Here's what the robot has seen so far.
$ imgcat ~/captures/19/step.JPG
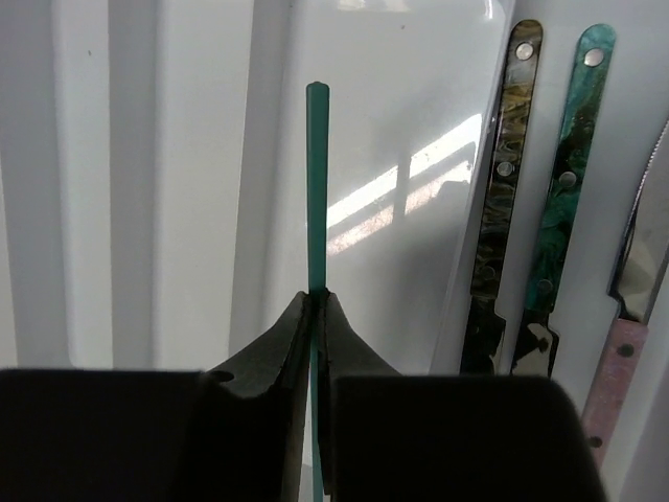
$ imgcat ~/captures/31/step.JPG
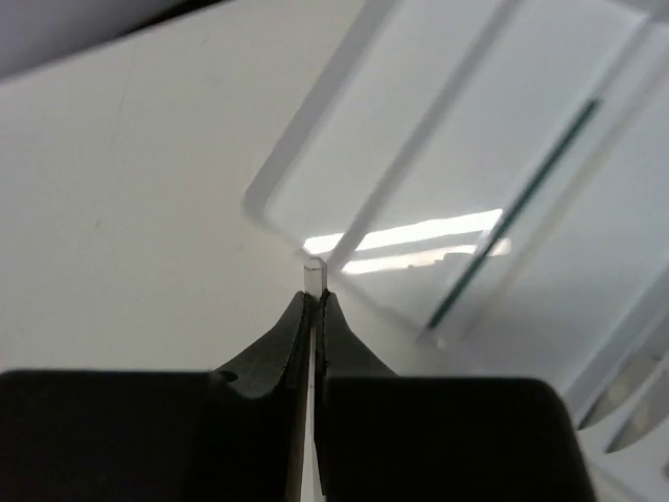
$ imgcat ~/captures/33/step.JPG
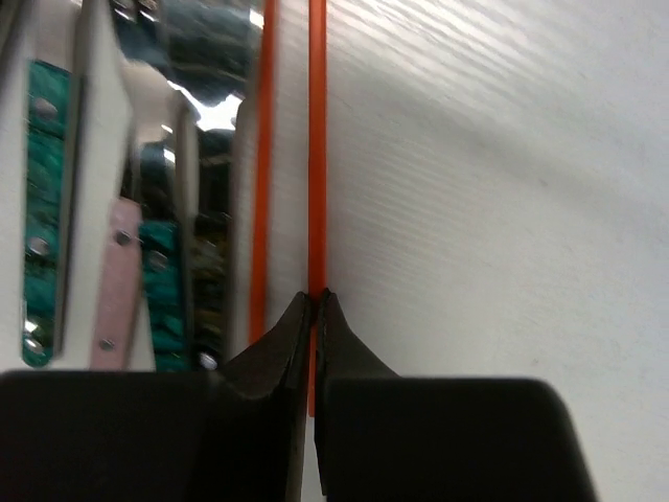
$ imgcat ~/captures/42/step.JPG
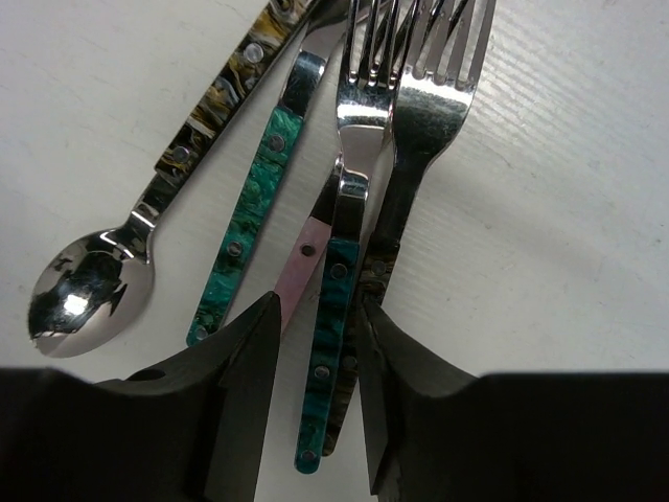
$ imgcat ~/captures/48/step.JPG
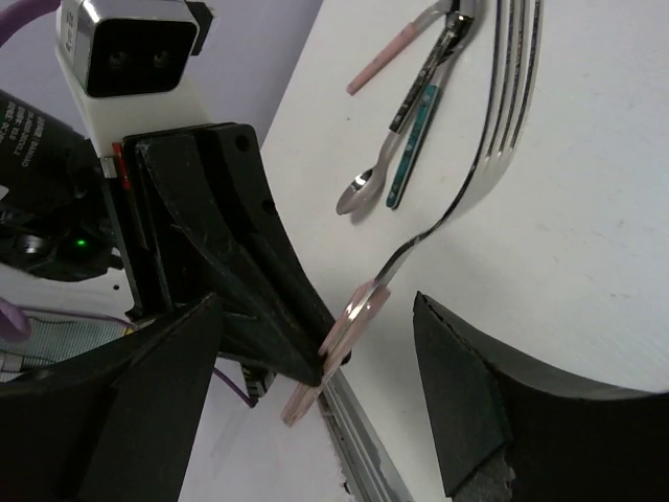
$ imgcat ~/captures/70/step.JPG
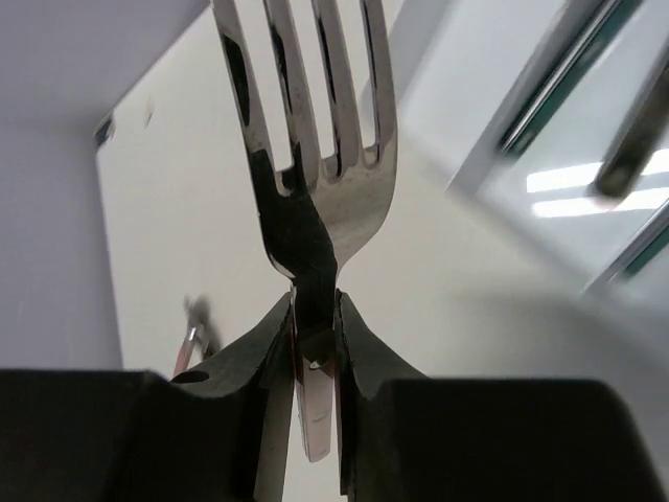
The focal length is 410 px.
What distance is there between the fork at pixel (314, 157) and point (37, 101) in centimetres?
72.4
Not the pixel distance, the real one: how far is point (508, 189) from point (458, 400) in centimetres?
21.1
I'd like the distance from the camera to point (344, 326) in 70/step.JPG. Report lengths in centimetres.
10.8
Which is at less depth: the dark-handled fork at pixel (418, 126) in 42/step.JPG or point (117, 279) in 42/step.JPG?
dark-handled fork at pixel (418, 126) in 42/step.JPG
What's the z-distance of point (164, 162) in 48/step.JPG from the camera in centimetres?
16.3
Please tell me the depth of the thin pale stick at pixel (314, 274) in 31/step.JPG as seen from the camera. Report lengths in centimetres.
13.8
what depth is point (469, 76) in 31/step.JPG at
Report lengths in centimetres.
29.4
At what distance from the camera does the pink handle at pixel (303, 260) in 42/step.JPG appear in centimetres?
16.5
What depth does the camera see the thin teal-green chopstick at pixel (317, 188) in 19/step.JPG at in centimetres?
12.5
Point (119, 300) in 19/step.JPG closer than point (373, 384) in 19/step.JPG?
no
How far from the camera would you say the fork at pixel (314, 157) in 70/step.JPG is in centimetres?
9.8
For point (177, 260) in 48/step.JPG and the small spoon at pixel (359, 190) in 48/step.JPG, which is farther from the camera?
small spoon at pixel (359, 190) in 48/step.JPG
